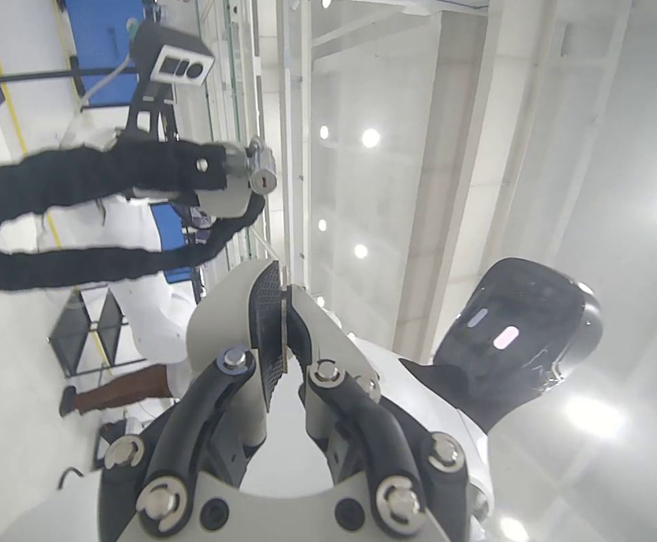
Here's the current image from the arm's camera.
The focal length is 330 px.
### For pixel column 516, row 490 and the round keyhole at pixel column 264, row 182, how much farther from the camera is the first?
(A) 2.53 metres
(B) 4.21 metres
(B) 4.21 metres

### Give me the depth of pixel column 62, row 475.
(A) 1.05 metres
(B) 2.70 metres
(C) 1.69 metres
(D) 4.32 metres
(C) 1.69 metres

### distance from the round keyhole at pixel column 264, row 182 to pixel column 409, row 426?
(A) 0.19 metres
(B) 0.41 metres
(A) 0.19 metres

